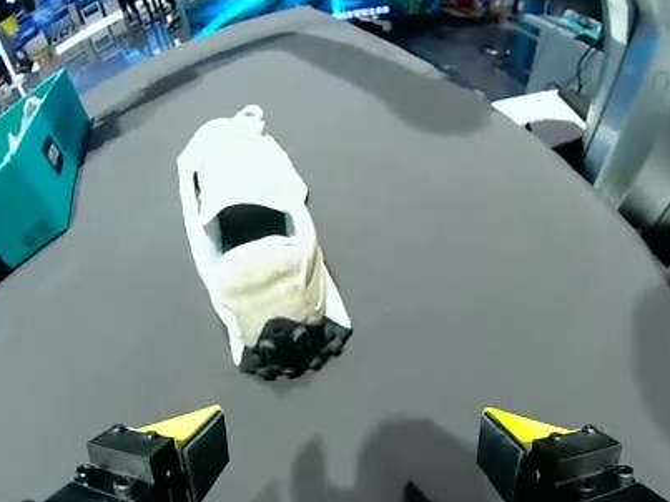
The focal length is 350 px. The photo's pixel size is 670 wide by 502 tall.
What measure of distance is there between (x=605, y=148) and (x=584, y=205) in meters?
0.383

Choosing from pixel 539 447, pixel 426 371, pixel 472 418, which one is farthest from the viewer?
pixel 426 371

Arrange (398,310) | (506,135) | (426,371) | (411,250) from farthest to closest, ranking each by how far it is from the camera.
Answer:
(506,135) > (411,250) > (398,310) > (426,371)

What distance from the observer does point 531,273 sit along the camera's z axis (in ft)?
0.909

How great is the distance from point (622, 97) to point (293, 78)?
60.9 cm

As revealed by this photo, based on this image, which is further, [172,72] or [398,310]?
[172,72]

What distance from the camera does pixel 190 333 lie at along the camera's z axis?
0.900 feet

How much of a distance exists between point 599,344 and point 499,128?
30.0 cm

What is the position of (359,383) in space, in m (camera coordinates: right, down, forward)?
(0.017, 0.094, 0.238)

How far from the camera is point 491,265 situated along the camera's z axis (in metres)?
0.286

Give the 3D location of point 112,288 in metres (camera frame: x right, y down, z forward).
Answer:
(-0.233, 0.032, 0.312)

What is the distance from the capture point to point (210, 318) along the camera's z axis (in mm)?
281

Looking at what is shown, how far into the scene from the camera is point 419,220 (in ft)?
1.058

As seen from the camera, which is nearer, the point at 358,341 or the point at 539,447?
the point at 539,447

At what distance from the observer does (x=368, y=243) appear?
0.312 metres

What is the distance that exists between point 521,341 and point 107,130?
0.710 m

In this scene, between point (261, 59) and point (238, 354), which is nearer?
point (238, 354)

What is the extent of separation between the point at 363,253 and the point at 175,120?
398mm

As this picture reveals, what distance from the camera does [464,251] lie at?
297 mm

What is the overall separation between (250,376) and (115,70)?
4.244 metres

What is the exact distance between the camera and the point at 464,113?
429mm

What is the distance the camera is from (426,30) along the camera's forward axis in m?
2.714

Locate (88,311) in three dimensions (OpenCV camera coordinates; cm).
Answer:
(-25.9, 5.4, 29.8)
